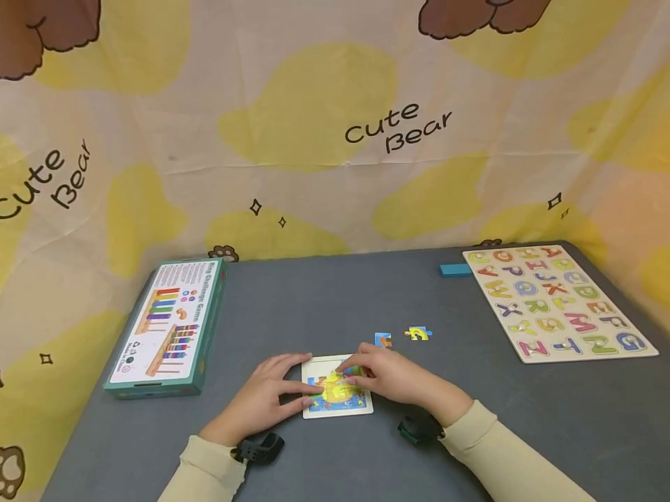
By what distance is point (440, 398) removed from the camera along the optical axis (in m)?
0.448

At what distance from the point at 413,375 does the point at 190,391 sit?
0.358 meters

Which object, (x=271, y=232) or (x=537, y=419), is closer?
(x=537, y=419)

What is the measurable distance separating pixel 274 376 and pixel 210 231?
15.68 inches

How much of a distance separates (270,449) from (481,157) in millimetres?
662

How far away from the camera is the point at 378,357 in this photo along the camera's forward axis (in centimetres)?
50.8

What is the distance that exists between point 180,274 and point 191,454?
15.59 inches

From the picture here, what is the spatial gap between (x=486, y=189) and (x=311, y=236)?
387 mm

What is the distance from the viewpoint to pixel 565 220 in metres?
0.783

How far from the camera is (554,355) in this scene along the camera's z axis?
588 millimetres

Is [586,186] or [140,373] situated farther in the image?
[586,186]

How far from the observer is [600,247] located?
766mm

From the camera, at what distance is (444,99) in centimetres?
55.5

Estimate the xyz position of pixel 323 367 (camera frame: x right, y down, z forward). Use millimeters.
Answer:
(-20, 227, 581)

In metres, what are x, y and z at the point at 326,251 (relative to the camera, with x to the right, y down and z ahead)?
(-0.022, 0.002, 0.802)

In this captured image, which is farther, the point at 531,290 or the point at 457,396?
the point at 531,290

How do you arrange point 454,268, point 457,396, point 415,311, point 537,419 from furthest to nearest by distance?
1. point 454,268
2. point 415,311
3. point 537,419
4. point 457,396

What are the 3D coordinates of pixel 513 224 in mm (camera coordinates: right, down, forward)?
(406, -66, 776)

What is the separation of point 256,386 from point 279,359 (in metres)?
0.063

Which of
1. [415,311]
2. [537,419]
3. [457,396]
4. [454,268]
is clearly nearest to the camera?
[457,396]

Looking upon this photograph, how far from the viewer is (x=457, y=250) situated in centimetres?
81.4

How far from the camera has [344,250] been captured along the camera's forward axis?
31.24 inches

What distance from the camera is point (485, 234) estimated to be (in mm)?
792
